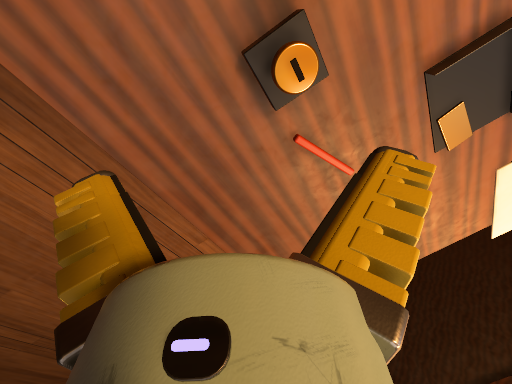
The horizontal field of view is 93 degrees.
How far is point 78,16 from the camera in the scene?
28.2cm

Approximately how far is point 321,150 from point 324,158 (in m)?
0.02

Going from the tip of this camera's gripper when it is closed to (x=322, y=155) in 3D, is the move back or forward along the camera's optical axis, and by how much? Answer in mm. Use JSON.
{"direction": "forward", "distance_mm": 317}

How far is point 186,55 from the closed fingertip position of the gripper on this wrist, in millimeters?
285

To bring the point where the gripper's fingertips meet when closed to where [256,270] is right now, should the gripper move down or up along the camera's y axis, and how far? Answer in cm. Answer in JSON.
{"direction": "down", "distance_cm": 1.8}

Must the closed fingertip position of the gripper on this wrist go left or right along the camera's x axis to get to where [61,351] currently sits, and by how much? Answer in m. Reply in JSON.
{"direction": "left", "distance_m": 0.034}

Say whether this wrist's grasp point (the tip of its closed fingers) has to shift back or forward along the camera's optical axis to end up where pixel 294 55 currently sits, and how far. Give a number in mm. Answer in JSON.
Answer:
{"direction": "forward", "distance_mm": 171}

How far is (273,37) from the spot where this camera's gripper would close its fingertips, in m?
0.27

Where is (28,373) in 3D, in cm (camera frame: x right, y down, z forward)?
(-194.2, 154.9, 206.5)

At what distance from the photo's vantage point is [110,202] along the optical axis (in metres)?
0.09

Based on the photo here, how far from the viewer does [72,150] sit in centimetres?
106.6

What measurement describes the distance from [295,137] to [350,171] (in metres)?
0.14

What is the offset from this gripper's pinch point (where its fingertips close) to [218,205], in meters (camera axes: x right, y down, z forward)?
(-0.068, 0.030, 0.359)

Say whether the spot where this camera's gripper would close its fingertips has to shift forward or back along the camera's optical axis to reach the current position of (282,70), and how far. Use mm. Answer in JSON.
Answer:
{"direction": "forward", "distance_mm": 178}

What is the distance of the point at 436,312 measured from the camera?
1.41 meters

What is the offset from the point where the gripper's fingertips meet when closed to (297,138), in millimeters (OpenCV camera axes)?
(76, -87, 290)

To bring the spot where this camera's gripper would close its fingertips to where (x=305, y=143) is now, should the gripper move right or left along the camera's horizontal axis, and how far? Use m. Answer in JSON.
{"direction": "right", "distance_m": 0.091}

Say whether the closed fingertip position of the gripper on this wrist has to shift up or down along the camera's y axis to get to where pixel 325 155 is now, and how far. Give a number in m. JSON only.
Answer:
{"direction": "up", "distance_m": 0.062}

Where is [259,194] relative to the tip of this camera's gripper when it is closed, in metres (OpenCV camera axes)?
(0.013, 0.008, 0.361)
